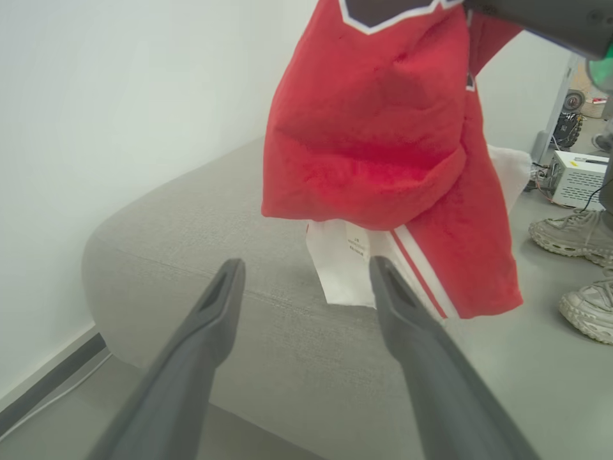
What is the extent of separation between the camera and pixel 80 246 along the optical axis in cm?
60.4

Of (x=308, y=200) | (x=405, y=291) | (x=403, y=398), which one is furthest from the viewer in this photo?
(x=403, y=398)

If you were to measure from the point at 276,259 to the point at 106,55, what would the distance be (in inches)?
20.00

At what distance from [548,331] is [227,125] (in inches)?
37.58

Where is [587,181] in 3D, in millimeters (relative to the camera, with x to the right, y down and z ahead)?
(985, -172, 1041)

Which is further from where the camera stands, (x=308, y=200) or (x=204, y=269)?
(x=204, y=269)

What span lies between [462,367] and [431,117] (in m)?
0.135

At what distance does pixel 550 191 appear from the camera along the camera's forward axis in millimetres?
1148

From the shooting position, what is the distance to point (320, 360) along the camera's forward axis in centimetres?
31.8

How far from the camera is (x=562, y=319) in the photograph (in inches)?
26.76

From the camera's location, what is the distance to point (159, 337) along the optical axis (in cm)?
42.1

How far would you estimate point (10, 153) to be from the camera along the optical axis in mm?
470

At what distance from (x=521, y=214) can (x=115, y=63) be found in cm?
125.4

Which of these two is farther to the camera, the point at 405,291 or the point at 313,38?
the point at 313,38

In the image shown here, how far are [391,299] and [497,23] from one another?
0.567ft

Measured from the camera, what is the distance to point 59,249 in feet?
1.871

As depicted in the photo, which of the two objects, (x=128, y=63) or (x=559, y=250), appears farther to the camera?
(x=559, y=250)

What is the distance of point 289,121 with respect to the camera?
0.604 feet

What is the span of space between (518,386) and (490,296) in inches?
20.01

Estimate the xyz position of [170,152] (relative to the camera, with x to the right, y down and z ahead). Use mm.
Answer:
(-318, -183, 749)

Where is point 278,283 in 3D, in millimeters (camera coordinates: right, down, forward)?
(-31, 60, 352)

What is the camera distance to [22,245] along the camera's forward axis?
0.514 meters

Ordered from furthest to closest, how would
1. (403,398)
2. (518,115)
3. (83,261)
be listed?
(518,115) → (83,261) → (403,398)
